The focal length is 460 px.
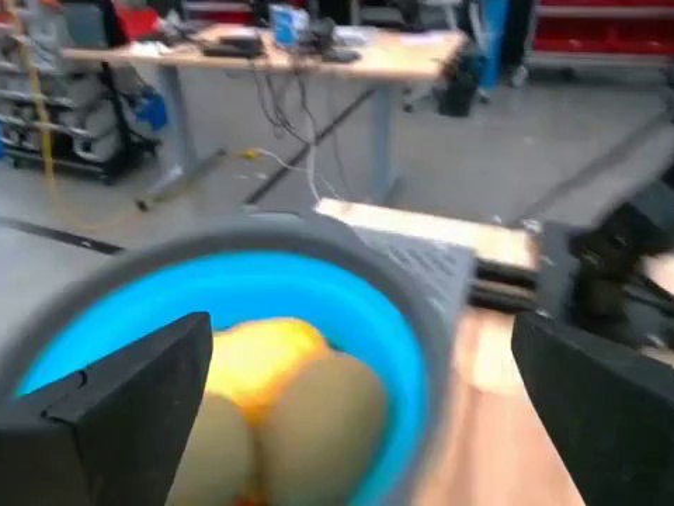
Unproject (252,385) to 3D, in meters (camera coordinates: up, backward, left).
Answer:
(-0.060, -0.204, 0.038)

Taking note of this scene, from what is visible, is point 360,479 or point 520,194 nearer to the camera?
point 360,479

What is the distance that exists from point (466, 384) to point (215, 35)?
213.7cm

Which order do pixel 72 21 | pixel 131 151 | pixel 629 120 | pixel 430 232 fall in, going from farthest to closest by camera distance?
pixel 629 120
pixel 131 151
pixel 72 21
pixel 430 232

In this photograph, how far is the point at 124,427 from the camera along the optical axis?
0.07 meters

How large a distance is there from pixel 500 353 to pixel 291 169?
2409 millimetres

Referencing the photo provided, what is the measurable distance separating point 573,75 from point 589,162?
179.1 cm

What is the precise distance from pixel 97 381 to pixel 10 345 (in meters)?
0.17

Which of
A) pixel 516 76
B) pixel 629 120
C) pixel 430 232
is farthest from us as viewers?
pixel 516 76

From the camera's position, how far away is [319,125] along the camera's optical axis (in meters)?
3.27

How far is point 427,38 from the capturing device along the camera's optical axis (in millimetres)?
2001

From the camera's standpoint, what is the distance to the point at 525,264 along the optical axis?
23.27 inches

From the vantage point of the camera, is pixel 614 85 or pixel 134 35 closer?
pixel 134 35

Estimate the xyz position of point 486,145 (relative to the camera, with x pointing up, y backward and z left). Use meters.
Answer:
(0.691, -2.954, -0.961)

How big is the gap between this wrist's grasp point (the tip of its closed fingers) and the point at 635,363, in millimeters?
54

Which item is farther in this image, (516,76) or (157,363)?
(516,76)

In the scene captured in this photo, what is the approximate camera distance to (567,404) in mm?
88

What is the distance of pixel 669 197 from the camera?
399 mm

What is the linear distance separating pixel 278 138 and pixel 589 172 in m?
1.92

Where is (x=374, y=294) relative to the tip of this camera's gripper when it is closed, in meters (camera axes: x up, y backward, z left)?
(-0.002, -0.133, -0.012)

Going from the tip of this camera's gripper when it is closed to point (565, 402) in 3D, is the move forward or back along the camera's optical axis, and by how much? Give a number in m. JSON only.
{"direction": "back", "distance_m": 0.021}

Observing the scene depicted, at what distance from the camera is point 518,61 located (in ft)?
12.48

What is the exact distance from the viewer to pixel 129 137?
277.6 cm

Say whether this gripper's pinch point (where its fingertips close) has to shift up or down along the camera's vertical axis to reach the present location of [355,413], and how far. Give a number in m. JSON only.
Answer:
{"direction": "down", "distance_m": 0.043}

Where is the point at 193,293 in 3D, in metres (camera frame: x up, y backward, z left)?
(-0.024, -0.266, 0.085)

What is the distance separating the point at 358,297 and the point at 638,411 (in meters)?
0.18

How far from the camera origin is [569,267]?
0.56m
